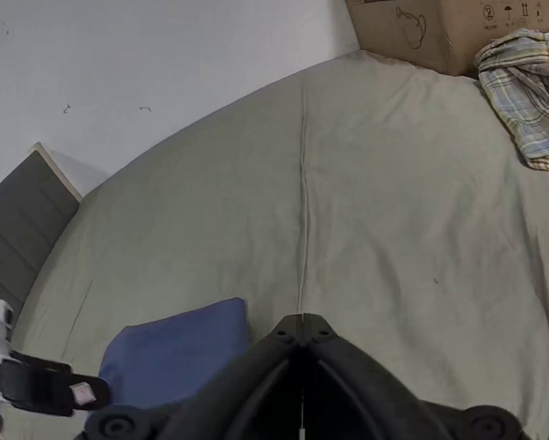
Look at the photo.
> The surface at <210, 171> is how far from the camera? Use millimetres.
587 mm
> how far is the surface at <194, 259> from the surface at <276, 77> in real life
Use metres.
0.883 m
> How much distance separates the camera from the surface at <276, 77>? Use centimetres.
99.3 cm
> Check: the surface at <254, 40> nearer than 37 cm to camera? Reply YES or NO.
NO
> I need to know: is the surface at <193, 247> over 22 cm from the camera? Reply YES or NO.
YES
